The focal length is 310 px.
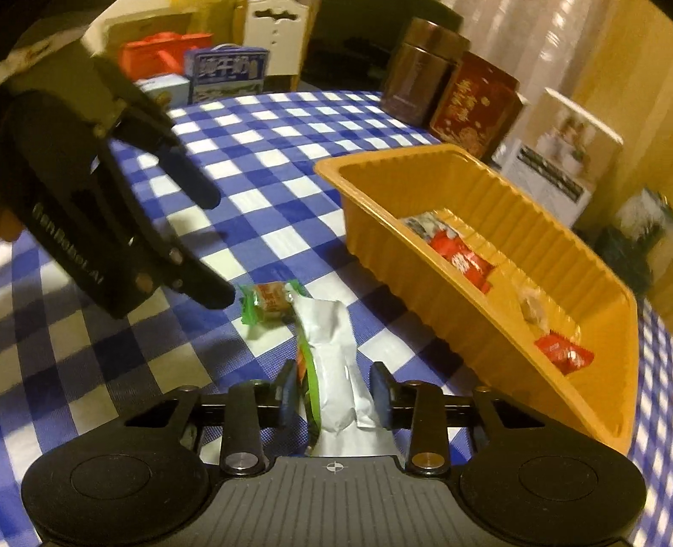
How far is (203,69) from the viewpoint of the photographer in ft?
2.138

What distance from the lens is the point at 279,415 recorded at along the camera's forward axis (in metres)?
0.087

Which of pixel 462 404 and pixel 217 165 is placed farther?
pixel 217 165

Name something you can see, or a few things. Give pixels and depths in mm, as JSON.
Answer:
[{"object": "long white-and-green snack pouch", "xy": [335, 373], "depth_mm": 132}, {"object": "small green-wrapped candy", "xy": [269, 301], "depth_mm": 181}]

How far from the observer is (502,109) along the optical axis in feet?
1.278

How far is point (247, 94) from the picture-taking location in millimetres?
799

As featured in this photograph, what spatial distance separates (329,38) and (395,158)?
1800mm

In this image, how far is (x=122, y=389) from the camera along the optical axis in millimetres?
131

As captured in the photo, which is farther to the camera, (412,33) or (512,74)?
(512,74)

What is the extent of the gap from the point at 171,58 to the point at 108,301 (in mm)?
1054

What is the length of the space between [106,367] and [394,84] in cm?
56.3

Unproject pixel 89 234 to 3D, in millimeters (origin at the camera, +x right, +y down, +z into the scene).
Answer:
(-72, -13, 72)

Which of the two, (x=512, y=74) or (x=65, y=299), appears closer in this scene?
(x=65, y=299)

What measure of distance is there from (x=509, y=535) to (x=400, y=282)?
0.184 m

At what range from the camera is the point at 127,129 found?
0.133m

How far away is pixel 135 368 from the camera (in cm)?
14.1

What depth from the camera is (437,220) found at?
278 millimetres

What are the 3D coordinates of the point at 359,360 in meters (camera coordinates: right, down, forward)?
(0.014, 0.052, 0.184)
